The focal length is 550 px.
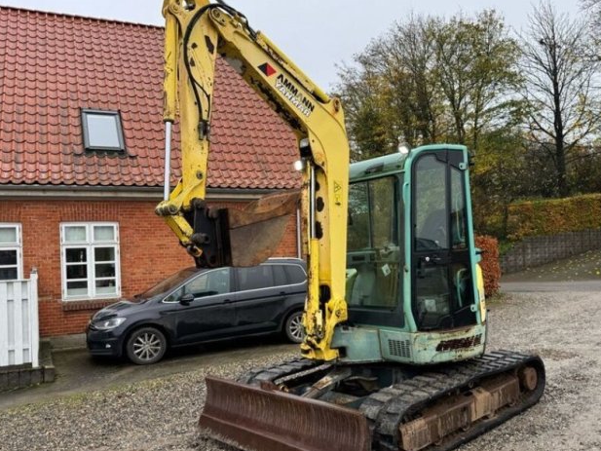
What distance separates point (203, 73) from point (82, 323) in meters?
8.13

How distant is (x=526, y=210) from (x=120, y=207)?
16.8 m

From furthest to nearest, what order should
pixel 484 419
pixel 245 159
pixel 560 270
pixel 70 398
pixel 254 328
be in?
1. pixel 560 270
2. pixel 245 159
3. pixel 254 328
4. pixel 70 398
5. pixel 484 419

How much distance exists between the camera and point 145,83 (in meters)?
13.8

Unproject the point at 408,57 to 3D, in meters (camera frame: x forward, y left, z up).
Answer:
(24.22, -4.69, 7.25)

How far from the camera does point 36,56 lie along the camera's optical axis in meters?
13.4

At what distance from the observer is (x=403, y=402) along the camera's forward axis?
4.22m

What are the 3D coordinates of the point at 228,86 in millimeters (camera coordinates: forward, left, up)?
(14741, 1899, 3668)

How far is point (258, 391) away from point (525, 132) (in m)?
23.5

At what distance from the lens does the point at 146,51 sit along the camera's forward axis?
15.0 metres

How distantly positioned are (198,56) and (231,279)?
5748 millimetres

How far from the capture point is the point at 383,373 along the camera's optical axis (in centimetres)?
522

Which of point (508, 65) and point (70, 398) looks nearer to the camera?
point (70, 398)

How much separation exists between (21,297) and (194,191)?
16.8 ft

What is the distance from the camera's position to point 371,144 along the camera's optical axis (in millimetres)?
25207

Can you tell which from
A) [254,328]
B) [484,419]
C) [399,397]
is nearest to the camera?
[399,397]

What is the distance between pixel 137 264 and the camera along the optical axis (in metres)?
11.5

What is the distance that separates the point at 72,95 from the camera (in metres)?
12.7

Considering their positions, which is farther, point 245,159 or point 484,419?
point 245,159

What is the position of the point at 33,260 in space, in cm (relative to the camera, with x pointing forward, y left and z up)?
(1075, 517, -68)

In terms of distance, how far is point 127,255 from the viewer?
11.5m

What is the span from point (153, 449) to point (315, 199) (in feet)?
8.89

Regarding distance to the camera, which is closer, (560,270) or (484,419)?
(484,419)
